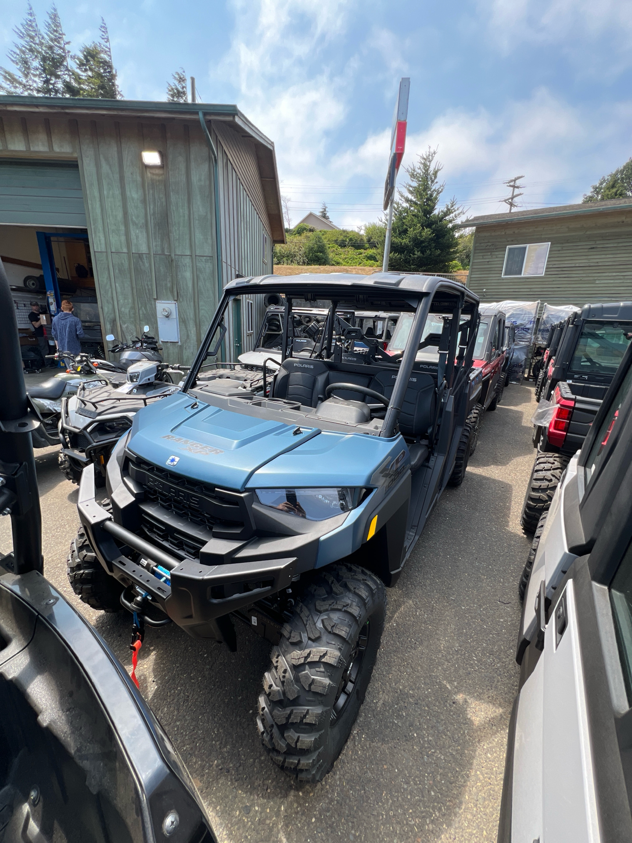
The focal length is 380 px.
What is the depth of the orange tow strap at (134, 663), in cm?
171.2
